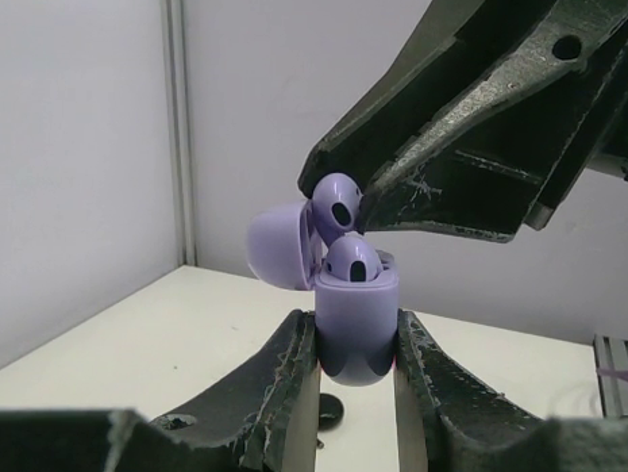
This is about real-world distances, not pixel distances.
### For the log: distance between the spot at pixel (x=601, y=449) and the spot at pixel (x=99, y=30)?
0.852 m

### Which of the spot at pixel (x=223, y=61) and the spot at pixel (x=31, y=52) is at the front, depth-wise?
The spot at pixel (x=31, y=52)

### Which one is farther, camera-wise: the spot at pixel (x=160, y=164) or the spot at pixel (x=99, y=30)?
The spot at pixel (x=160, y=164)

